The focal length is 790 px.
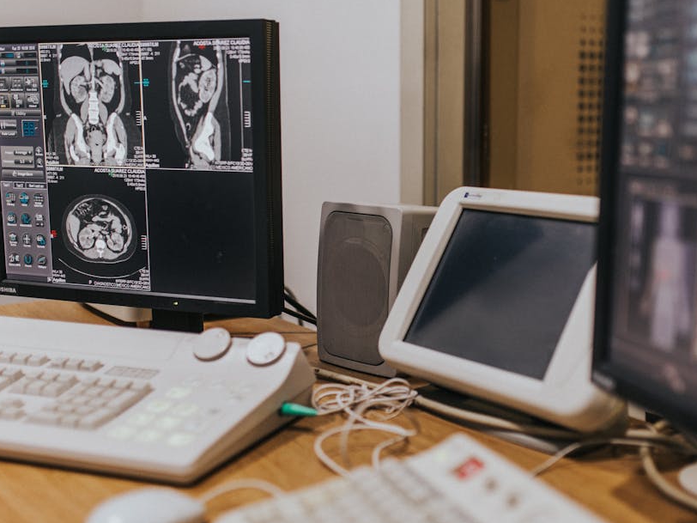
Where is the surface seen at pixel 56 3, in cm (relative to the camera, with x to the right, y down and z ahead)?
(-77, -68, 214)

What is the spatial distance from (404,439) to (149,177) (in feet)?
1.60

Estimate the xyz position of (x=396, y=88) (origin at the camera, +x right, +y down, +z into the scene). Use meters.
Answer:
(0.09, -0.32, 1.46)

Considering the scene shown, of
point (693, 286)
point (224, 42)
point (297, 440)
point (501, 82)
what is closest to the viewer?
point (693, 286)

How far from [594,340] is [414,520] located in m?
0.24

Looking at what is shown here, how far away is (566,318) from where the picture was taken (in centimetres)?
77

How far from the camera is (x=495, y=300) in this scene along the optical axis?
2.77ft

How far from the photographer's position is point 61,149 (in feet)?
3.54

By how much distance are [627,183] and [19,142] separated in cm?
83

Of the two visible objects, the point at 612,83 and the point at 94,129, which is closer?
the point at 612,83

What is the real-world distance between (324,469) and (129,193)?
501mm

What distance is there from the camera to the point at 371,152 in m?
1.54

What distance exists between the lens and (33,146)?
3.60ft

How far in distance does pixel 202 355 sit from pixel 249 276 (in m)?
0.14

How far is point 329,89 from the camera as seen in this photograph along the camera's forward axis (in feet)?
5.33

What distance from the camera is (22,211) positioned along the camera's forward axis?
44.1 inches

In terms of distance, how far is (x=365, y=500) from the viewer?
0.56 meters

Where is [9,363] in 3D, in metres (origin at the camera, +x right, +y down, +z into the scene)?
(-0.38, 0.11, 0.91)

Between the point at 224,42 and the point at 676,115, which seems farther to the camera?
the point at 224,42

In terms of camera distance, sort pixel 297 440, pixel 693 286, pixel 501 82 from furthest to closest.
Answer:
pixel 501 82, pixel 297 440, pixel 693 286

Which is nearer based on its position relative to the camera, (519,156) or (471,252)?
(471,252)

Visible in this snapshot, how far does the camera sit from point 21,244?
1.13m

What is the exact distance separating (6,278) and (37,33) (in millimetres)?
341
